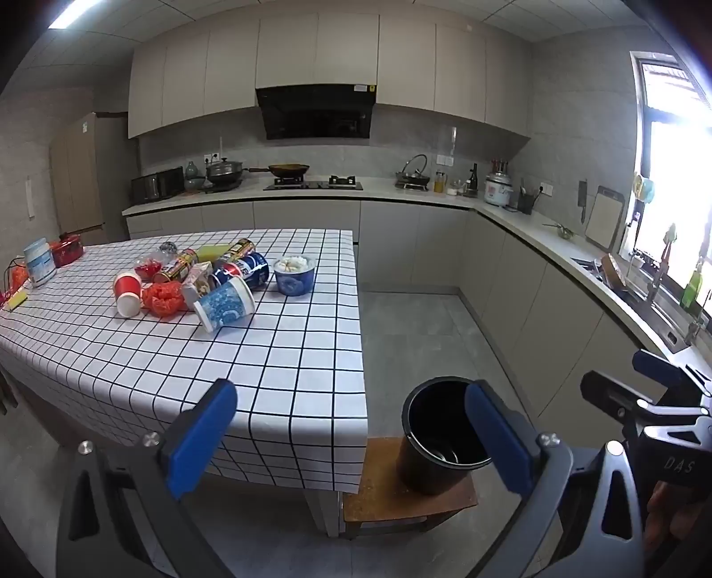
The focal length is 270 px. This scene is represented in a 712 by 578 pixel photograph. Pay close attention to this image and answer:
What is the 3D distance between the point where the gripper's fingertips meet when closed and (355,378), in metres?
0.21

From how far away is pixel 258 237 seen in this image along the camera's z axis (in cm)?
75.8

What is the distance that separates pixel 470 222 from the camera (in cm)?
186.2

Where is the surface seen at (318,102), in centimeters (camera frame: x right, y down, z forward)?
(-22.9, -153.3, 164.6)

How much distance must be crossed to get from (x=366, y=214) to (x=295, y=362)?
1.68 meters

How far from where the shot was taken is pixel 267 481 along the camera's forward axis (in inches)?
13.22

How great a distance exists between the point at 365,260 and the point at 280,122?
1.36m

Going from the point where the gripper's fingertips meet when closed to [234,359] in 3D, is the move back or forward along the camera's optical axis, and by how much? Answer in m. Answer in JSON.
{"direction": "forward", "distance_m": 0.216}

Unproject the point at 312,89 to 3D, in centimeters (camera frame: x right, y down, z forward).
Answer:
(-26.3, -157.9, 152.2)

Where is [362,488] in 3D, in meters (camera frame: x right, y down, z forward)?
(0.034, 0.466, 0.574)

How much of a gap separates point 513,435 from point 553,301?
1347 mm

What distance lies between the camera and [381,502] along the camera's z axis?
21.46 inches

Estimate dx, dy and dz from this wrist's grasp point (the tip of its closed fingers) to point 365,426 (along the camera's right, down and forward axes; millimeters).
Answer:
(18, 97, 141)

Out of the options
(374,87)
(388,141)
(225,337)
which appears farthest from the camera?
(388,141)

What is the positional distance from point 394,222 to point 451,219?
44.6 centimetres

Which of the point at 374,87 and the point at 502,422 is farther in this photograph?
the point at 374,87

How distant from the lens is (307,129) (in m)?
1.89

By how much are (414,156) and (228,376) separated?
2387mm

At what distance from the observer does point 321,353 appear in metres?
0.37

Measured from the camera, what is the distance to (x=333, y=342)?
0.39 metres

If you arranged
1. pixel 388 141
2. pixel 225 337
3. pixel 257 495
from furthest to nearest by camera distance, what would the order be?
1. pixel 388 141
2. pixel 257 495
3. pixel 225 337

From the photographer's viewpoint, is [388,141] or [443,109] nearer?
[443,109]

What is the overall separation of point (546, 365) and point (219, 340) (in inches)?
55.12

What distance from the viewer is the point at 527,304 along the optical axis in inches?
49.29

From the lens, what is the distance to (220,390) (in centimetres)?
9.6

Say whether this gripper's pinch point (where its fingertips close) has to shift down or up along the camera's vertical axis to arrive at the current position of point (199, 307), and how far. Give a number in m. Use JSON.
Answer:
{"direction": "up", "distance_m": 0.030}

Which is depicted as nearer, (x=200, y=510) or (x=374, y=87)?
(x=200, y=510)
